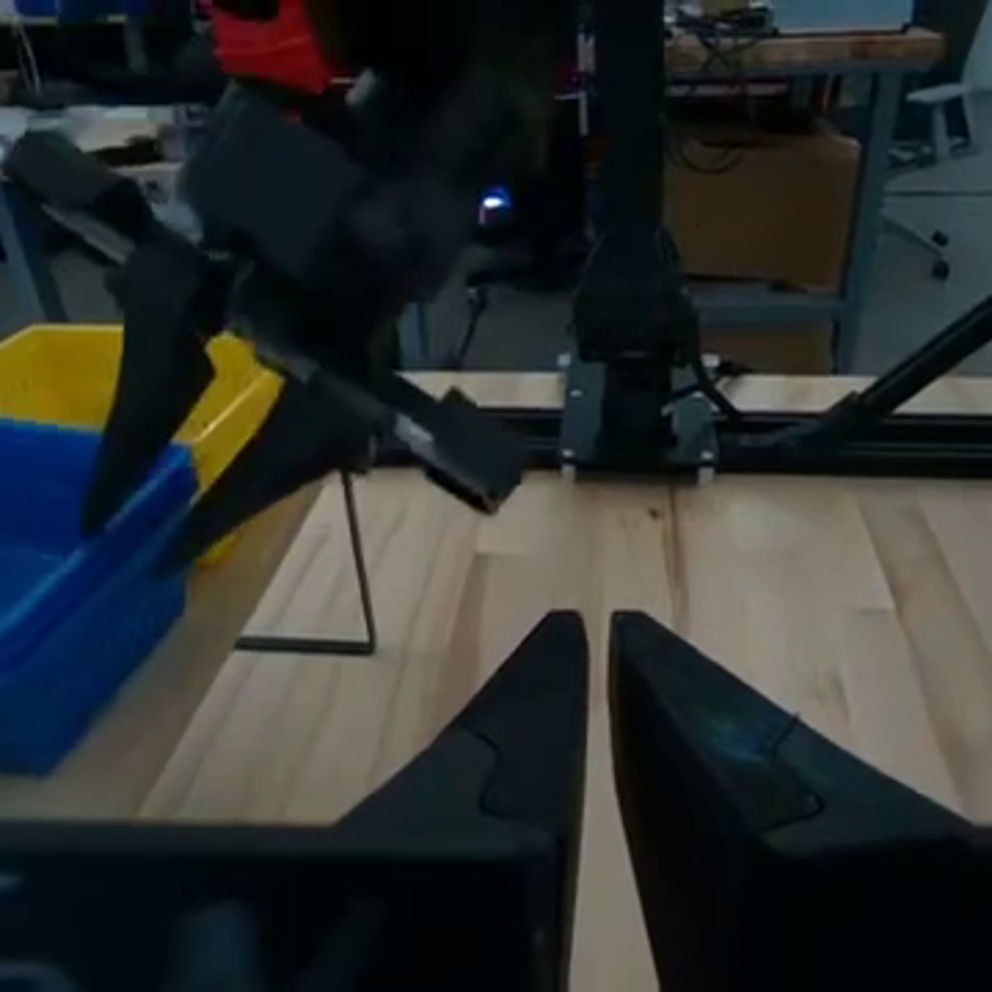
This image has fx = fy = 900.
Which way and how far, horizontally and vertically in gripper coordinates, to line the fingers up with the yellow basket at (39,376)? left 261 mm; down 38 mm
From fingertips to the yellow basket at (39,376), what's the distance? 441 mm
